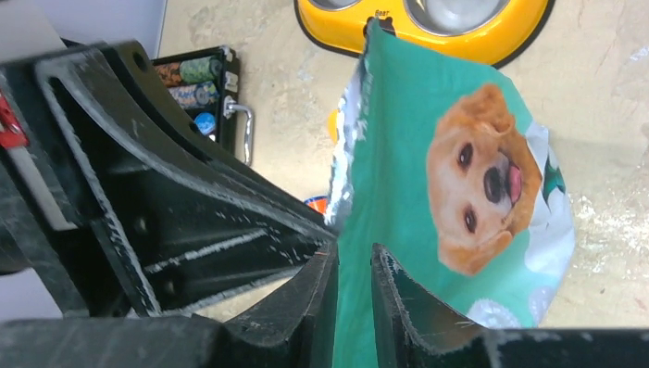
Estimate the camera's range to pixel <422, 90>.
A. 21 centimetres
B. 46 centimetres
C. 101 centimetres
A.
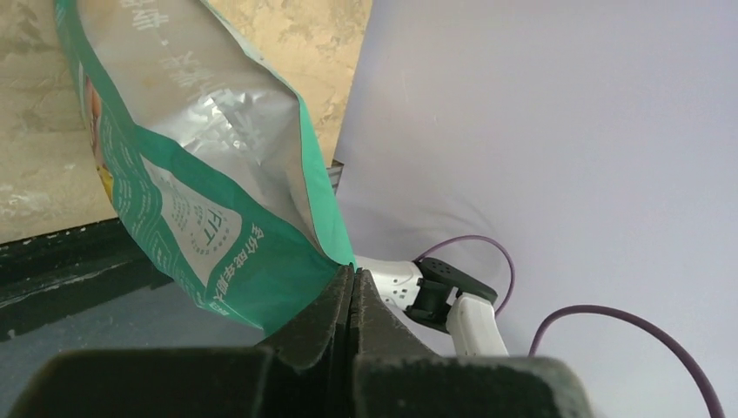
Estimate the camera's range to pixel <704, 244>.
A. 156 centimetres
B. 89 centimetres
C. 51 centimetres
C.
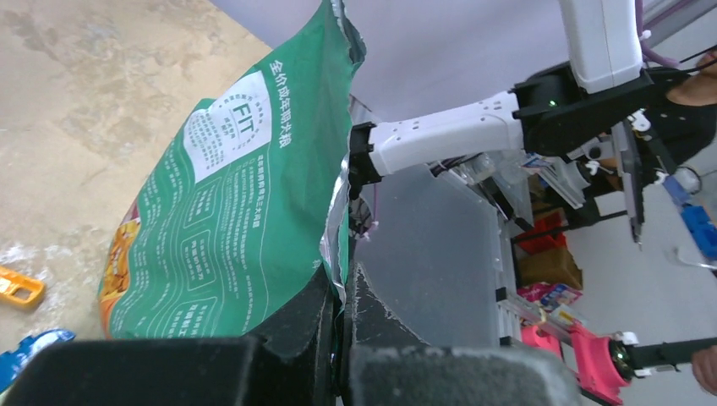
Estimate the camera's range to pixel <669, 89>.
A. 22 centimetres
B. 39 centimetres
B.
